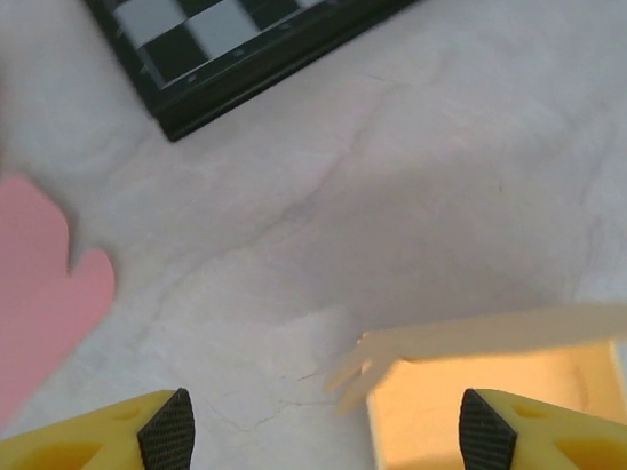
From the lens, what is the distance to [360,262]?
1.074 ft

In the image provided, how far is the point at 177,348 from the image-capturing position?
317 mm

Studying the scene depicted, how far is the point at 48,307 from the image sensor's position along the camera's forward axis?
325 mm

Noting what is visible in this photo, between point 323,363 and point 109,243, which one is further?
point 109,243

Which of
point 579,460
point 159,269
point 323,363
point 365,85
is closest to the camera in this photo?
point 579,460

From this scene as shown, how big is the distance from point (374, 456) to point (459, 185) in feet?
0.665

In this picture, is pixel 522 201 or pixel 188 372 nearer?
pixel 188 372

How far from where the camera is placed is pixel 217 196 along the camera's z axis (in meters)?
0.344

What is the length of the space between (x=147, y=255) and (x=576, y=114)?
1.146 ft

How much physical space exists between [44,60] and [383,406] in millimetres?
387

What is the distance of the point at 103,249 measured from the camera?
1.104ft

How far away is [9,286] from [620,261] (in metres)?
0.447

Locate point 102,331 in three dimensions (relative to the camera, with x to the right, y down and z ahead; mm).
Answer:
(-151, 69, 321)

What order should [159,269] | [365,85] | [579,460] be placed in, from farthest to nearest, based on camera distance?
[365,85]
[159,269]
[579,460]

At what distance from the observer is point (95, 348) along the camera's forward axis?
1.045 ft

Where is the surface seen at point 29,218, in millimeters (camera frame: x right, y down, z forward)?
(-216, -12, 343)

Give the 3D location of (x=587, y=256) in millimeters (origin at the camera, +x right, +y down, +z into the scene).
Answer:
(200, 16, 322)

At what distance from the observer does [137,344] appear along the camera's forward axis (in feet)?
1.044

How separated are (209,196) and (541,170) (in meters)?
0.254

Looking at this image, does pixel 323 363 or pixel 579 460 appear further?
pixel 323 363

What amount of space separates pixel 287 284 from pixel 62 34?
0.289 m

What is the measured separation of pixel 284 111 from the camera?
360 mm

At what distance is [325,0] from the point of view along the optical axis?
1.105ft
